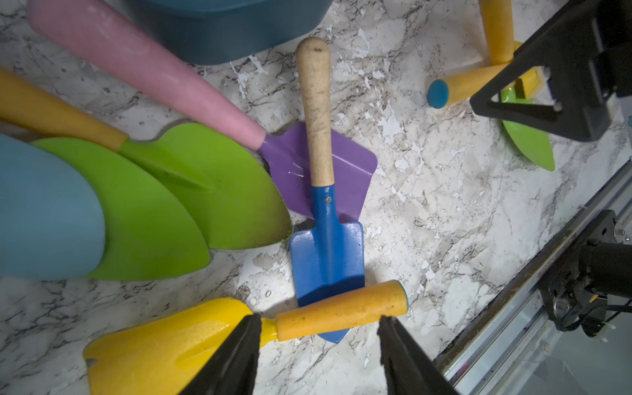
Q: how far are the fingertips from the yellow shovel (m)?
0.072 m

